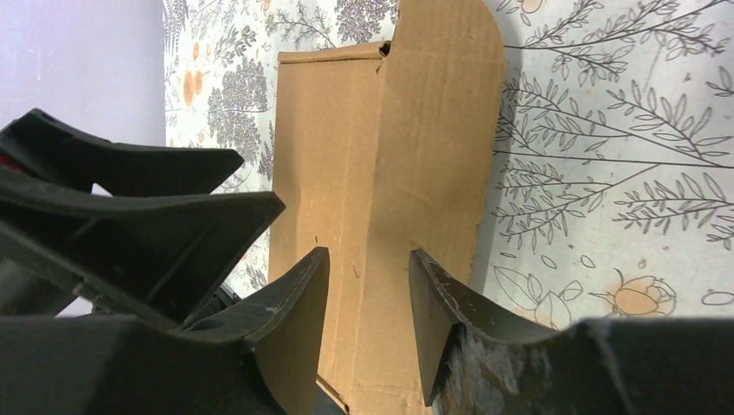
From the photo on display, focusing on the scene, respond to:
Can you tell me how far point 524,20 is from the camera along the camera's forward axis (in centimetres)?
16.0

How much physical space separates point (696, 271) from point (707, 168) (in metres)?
0.035

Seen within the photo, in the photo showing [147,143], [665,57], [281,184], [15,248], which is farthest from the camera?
[147,143]

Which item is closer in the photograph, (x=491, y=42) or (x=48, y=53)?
(x=491, y=42)

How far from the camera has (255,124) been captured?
1.169ft

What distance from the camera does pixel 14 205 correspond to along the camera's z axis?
0.135m

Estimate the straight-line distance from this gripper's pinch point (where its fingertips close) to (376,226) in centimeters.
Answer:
2.0

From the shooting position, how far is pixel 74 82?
539 millimetres

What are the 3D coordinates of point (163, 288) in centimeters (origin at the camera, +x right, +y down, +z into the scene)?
(-9.8, 3.6, 17.5)

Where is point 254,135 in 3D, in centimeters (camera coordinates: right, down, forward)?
(-11.1, -7.3, 35.8)

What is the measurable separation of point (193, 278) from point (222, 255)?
0.018m

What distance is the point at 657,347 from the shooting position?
3.2 cm

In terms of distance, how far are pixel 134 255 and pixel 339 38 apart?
0.184 metres

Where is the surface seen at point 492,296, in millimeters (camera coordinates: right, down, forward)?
(60, 41, 183)

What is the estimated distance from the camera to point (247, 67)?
1.177 feet

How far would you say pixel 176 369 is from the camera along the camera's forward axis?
0.042m

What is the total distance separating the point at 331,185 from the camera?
0.611 feet

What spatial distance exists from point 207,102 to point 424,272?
41.9 centimetres

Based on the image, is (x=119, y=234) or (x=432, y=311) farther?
(x=119, y=234)

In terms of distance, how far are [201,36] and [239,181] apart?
194 mm

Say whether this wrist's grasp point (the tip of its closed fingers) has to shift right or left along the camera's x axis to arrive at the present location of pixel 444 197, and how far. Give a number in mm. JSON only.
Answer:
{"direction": "right", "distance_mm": 33}

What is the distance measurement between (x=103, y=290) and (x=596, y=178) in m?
0.204

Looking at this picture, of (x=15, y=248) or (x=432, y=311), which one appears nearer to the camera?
(x=432, y=311)

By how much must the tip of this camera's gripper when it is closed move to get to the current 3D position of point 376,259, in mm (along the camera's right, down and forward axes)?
(3, 3, 20)

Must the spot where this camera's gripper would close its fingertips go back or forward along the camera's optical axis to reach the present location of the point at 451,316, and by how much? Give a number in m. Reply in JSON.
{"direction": "back", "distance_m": 0.068}

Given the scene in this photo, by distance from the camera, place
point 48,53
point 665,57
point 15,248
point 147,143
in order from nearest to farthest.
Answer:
point 665,57 < point 15,248 < point 48,53 < point 147,143

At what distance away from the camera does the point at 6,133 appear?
0.192 m
